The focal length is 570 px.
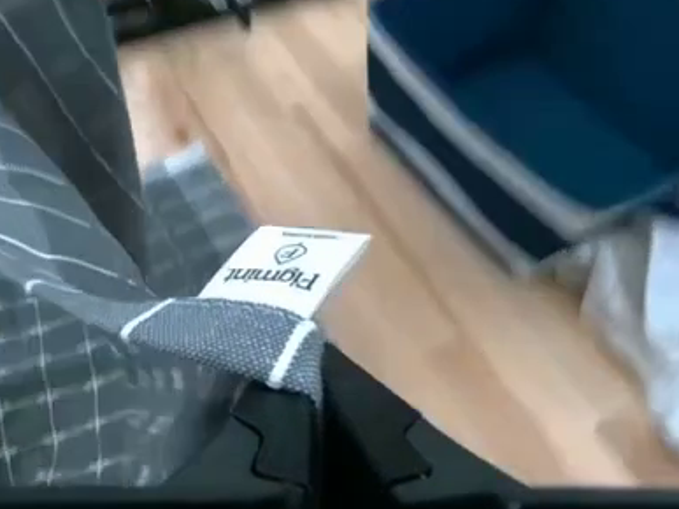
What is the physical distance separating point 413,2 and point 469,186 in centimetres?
19.8

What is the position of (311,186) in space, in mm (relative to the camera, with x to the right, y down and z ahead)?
(-29, -65, 560)

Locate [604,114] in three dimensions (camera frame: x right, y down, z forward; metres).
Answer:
(0.284, -0.151, 0.671)

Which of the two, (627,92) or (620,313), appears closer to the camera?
(620,313)

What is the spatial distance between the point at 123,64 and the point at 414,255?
38.4 centimetres

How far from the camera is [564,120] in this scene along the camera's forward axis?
669 millimetres

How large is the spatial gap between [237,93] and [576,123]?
0.372 meters

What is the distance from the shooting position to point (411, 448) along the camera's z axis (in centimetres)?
6.7

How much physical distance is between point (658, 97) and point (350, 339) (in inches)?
16.30

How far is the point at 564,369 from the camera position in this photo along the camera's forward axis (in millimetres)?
492

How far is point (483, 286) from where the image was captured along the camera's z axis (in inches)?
20.72

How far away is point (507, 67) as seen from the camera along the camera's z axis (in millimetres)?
706

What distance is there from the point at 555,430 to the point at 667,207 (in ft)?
0.668

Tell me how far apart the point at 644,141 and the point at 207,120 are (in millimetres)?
456

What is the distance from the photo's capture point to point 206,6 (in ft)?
2.210

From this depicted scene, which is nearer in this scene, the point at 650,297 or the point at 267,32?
the point at 650,297

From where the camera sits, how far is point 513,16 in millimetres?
672

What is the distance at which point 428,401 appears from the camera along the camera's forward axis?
0.456m

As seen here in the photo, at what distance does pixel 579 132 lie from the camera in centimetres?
66.1

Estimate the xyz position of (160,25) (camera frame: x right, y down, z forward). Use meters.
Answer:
(-0.210, -0.268, 0.651)

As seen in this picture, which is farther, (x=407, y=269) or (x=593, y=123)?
(x=593, y=123)
